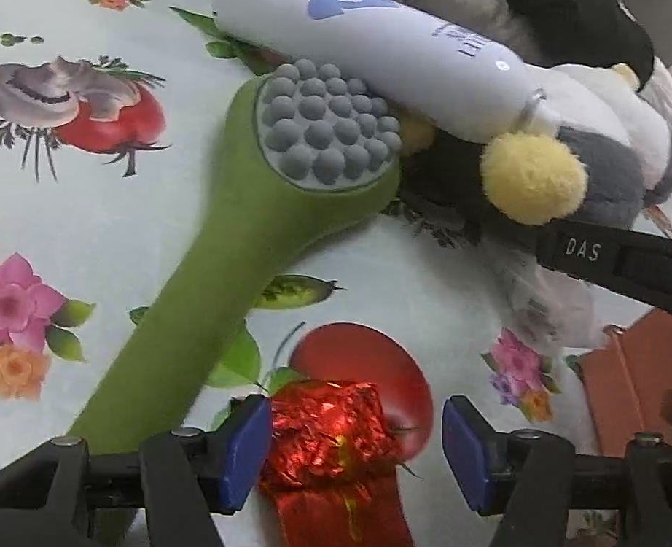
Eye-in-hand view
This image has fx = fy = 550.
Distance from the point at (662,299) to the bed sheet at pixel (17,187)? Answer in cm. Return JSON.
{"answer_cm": 24.9}
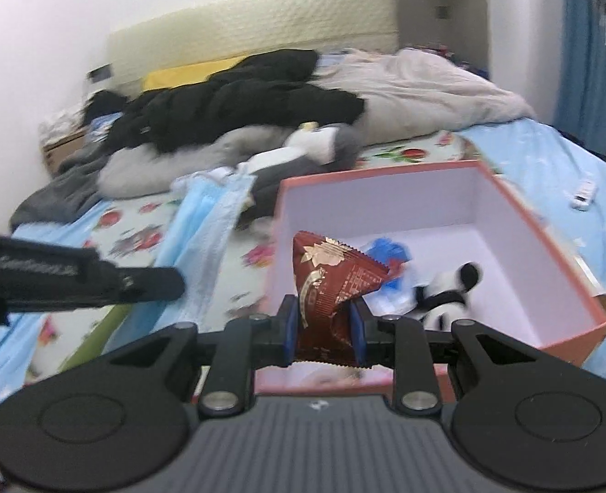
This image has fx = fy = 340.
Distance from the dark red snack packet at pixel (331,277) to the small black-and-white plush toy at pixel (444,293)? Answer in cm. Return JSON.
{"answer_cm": 27.0}
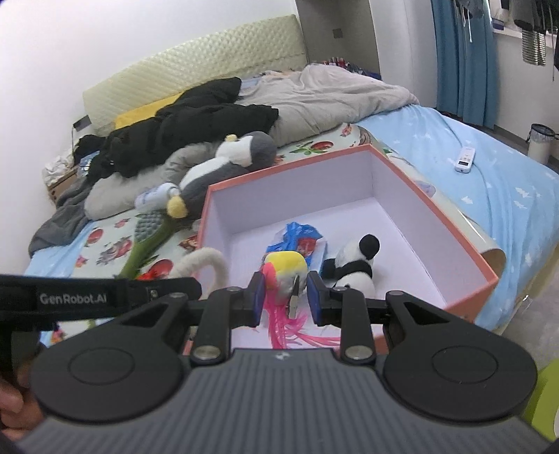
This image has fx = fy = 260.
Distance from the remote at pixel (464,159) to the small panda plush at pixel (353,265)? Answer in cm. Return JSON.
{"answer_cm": 46.7}
